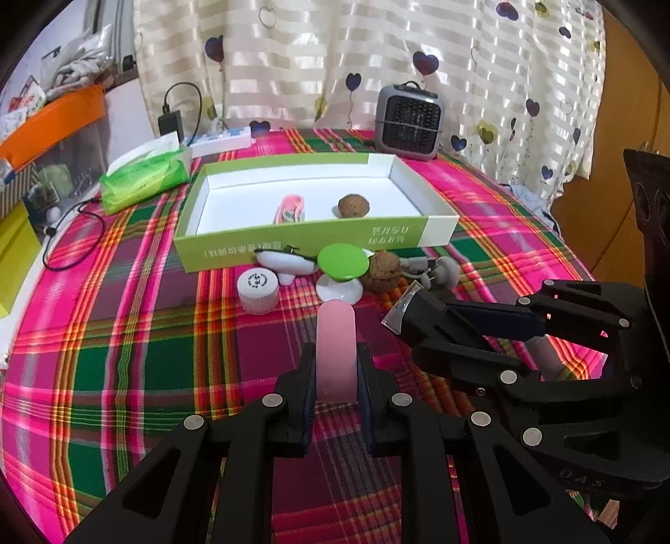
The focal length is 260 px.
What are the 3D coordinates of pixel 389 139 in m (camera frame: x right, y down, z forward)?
(0.092, -0.248, 0.384)

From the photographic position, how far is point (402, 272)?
198 mm

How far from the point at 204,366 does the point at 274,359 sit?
0.04m

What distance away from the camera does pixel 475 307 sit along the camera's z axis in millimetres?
118

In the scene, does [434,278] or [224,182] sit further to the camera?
[224,182]

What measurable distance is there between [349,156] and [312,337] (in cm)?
23.4

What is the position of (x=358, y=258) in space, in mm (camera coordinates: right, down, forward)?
(15, -17, 167)

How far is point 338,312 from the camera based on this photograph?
0.394 feet

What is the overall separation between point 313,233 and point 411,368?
11.6 centimetres

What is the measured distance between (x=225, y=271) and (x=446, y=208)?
20.8cm

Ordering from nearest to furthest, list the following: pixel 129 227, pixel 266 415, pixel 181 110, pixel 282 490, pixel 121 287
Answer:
pixel 266 415 → pixel 282 490 → pixel 121 287 → pixel 129 227 → pixel 181 110

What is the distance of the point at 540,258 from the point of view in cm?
24.7

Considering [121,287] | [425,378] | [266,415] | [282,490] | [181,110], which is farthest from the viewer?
[181,110]

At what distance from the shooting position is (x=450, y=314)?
118 millimetres

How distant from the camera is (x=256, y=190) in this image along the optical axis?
27.5 cm

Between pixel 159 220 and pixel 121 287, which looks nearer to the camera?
pixel 121 287

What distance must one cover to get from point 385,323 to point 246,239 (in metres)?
0.11

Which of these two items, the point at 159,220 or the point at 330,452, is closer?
the point at 330,452

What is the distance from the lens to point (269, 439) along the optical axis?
0.07 metres

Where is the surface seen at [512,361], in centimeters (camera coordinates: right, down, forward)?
(7.1, 3.1, 8.2)

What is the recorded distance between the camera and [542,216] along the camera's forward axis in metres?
0.47

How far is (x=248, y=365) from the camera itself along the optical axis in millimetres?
141

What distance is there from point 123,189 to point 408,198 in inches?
14.72
